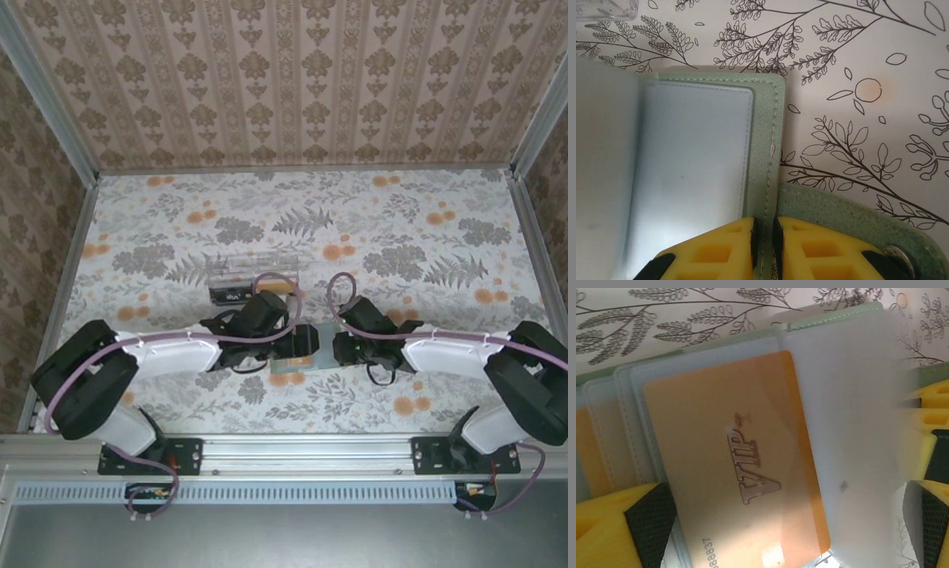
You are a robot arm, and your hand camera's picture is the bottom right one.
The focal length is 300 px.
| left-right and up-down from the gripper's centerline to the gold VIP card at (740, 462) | left 0.6 inches / up 0.1 inches |
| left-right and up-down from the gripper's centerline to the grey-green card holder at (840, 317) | right 1.0 inches / up 1.6 inches |
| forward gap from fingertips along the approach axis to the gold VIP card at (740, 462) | 0.5 inches |
